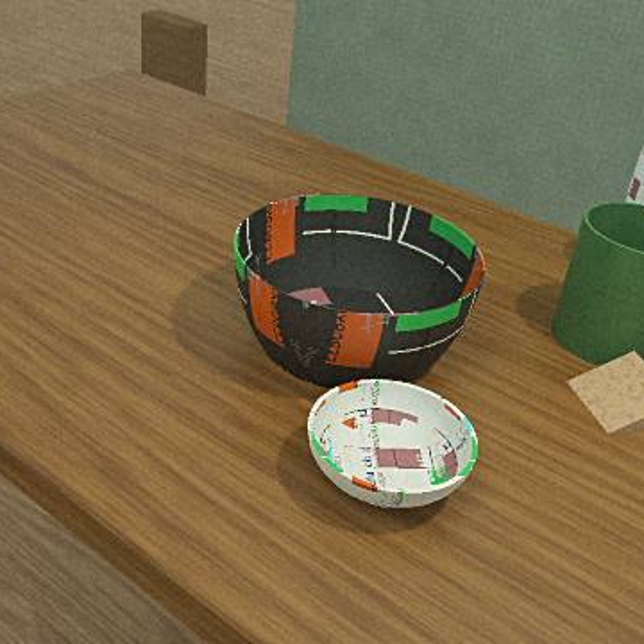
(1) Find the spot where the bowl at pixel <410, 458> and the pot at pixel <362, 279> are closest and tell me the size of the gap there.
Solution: 0.012 meters.
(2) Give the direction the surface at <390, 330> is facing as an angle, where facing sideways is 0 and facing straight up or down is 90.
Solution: 4°.
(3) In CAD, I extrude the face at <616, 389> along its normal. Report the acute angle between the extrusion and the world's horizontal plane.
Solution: 64°.
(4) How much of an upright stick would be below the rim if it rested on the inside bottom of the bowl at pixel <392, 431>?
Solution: 0.026 meters.
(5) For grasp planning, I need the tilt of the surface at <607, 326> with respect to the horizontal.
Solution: 89°.
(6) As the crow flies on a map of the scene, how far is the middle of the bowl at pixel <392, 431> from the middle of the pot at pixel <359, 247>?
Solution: 0.137 meters.
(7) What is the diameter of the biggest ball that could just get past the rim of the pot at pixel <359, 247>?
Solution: 0.165 meters.
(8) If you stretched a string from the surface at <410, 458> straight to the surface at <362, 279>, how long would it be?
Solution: 0.196 meters.
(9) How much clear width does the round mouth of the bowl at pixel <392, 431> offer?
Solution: 0.089 meters.
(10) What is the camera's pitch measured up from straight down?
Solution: 57°.
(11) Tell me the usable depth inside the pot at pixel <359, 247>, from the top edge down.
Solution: 0.070 meters.
